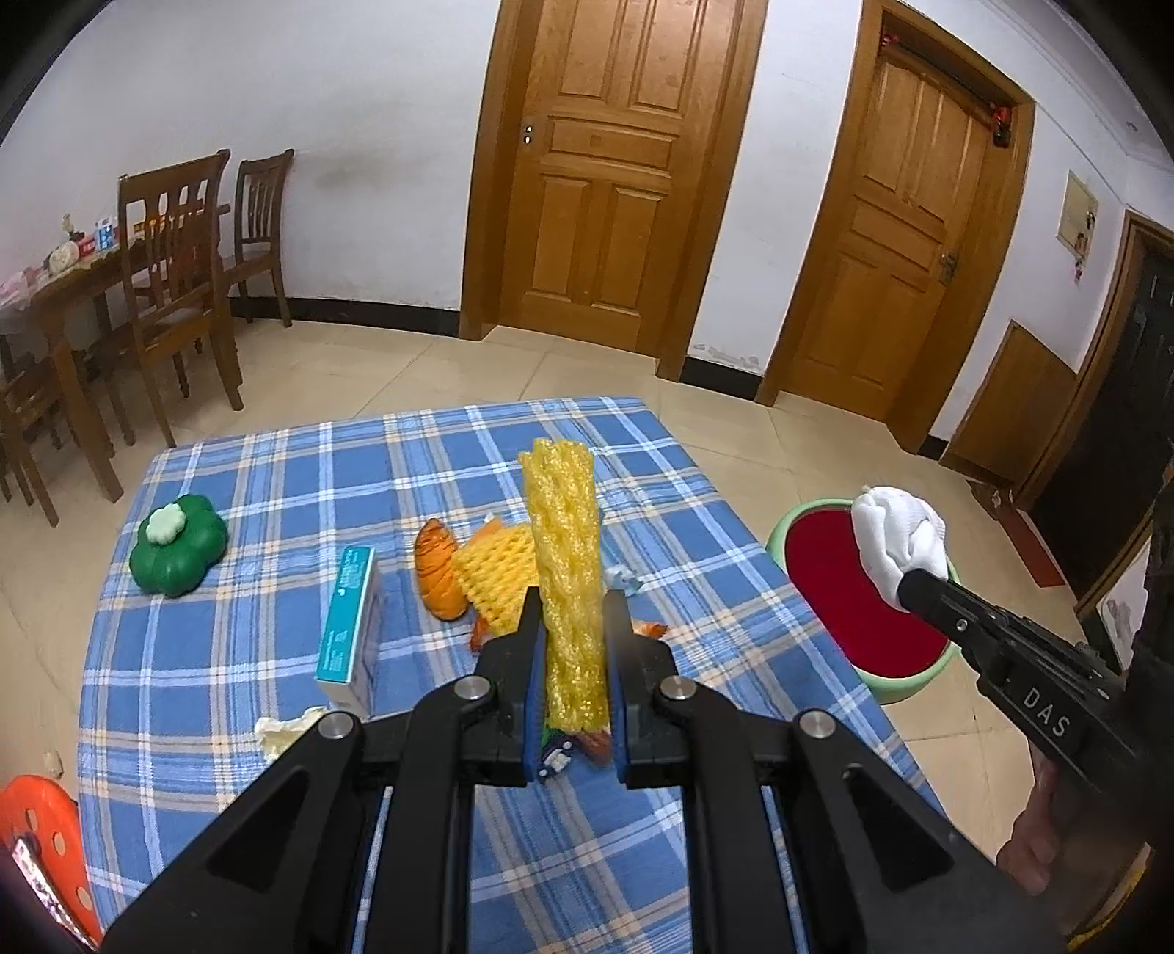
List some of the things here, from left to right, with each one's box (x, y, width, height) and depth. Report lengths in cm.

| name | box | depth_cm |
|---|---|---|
| brown wooden chair | [225, 149, 69, 178] | 135.9 |
| teal and white box | [316, 545, 67, 176] | 18.2 |
| orange croissant | [414, 518, 53, 103] | 26.4 |
| brown wooden door | [500, 0, 242, 354] | 193.9 |

